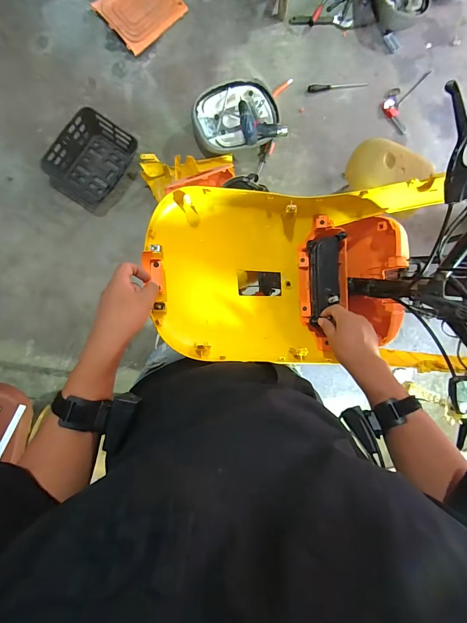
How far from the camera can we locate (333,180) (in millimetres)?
1475

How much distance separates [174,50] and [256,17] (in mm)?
435

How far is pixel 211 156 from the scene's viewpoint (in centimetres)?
139.1

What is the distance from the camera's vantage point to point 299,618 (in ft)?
0.538

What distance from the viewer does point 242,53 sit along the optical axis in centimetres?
148.7

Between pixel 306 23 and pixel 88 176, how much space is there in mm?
1213

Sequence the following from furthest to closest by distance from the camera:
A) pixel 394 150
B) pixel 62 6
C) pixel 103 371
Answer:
pixel 62 6 → pixel 394 150 → pixel 103 371

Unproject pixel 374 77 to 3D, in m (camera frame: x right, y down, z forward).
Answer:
(0.659, -1.098, 1.506)

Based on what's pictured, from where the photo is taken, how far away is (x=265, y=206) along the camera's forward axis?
1.921 ft

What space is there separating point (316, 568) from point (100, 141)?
60.42 inches

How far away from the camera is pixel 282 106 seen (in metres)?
1.452

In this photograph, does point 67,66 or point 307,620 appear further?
point 67,66

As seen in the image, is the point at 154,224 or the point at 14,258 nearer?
the point at 154,224

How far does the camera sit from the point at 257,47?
138.3cm

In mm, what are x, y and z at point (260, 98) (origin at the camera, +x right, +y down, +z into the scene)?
(114, -885, 1339)

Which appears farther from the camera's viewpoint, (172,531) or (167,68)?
(167,68)

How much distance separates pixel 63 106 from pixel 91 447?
1.476m

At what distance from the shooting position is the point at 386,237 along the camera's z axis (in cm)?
66.7

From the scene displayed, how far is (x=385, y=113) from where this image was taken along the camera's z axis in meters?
1.506

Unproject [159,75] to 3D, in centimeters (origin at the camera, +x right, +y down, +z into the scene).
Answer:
(-31.3, -100.3, 136.7)

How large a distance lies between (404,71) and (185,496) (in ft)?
6.928

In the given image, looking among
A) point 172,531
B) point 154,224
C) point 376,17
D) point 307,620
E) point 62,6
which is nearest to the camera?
point 307,620

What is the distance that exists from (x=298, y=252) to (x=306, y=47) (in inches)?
53.81
